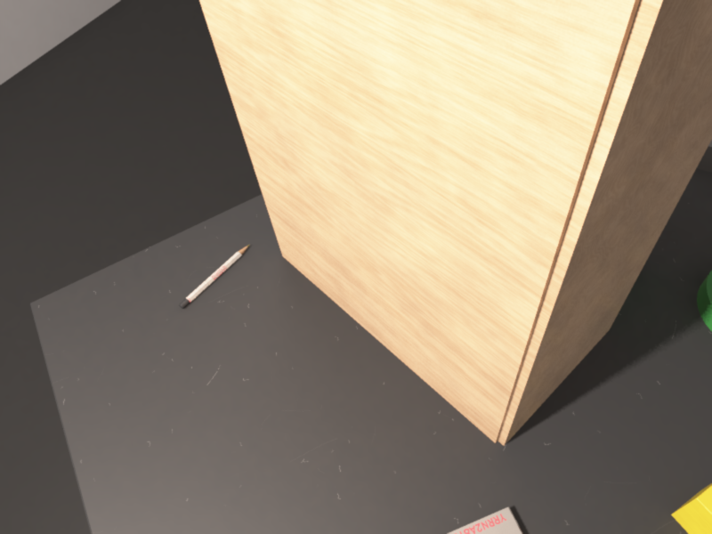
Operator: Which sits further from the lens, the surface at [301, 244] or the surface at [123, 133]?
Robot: the surface at [123, 133]
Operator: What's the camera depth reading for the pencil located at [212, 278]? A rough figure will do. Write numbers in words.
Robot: sixty-four centimetres
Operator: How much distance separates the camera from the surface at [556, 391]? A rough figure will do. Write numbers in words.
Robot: fifty-three centimetres
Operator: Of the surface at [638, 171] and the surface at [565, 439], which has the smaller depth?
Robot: the surface at [638, 171]
